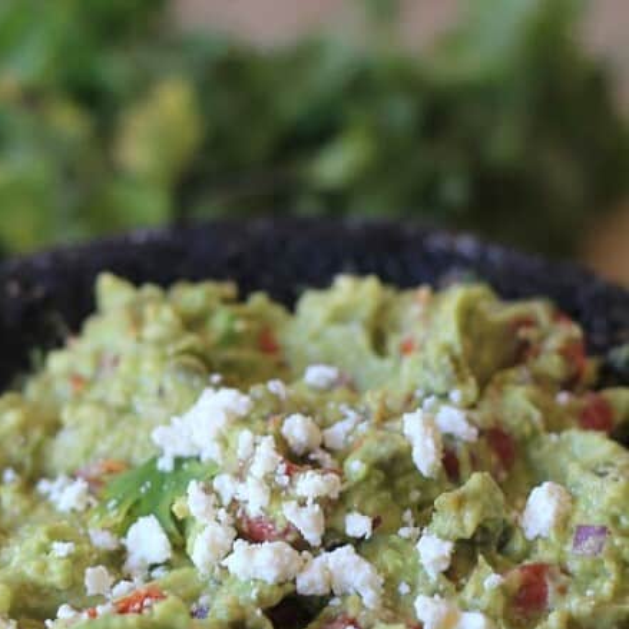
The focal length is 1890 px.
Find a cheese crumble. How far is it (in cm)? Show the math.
Pixel: (423, 442)
Endpoints: (414, 411), (431, 476)
Size in the image = √((431 - 414)² + (476 - 411)²) = 67 px
Real size ≈ 1.2 cm
Distance = focal length × real size / size in the image = 1890 × 1.2 / 67 = 33.9 cm
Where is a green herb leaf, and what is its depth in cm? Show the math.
Pixel: (149, 495)
Endpoints: (95, 519), (215, 466)
Size in the image = √((215 - 95)² + (519 - 466)²) = 131 px
Real size ≈ 2.5 cm
Distance = focal length × real size / size in the image = 1890 × 2.5 / 131 = 36.1 cm
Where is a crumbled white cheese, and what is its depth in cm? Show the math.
Pixel: (201, 427)
Endpoints: (158, 462), (247, 396)
Size in the image = √((247 - 158)² + (462 - 396)²) = 111 px
Real size ≈ 2.1 cm
Distance = focal length × real size / size in the image = 1890 × 2.1 / 111 = 35.8 cm
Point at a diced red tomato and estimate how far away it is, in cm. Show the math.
Pixel: (262, 529)
Endpoints: (238, 525), (295, 536)
Size in the image = √((295 - 238)² + (536 - 525)²) = 58 px
Real size ≈ 1.1 cm
Distance = focal length × real size / size in the image = 1890 × 1.1 / 58 = 35.8 cm
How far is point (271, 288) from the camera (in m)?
0.44
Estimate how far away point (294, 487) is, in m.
0.34
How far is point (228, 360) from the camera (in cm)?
39.6
